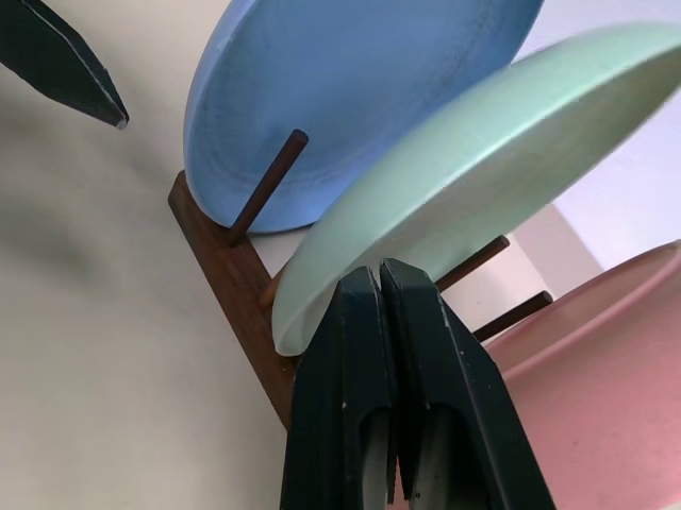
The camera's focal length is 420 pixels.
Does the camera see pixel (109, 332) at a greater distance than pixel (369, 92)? No
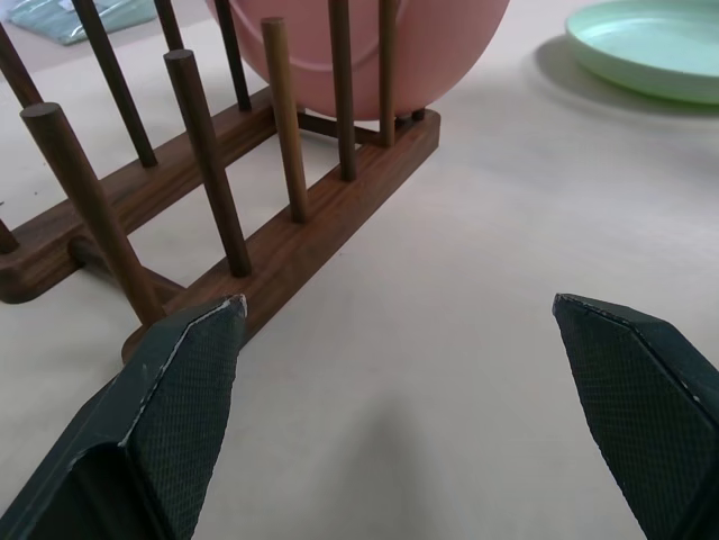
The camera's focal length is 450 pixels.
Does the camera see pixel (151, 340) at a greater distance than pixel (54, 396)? No
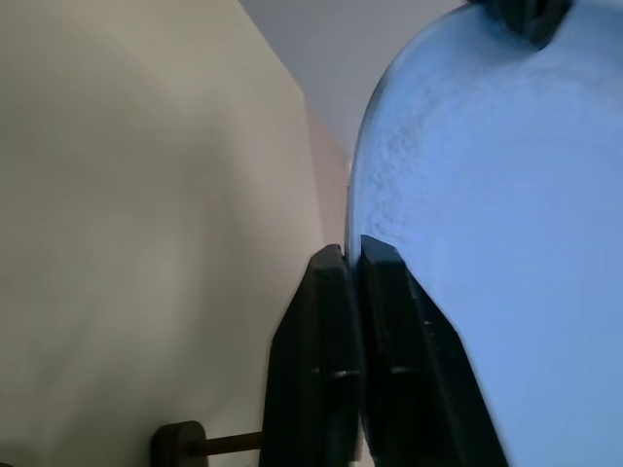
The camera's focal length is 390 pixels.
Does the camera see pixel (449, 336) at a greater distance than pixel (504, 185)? No
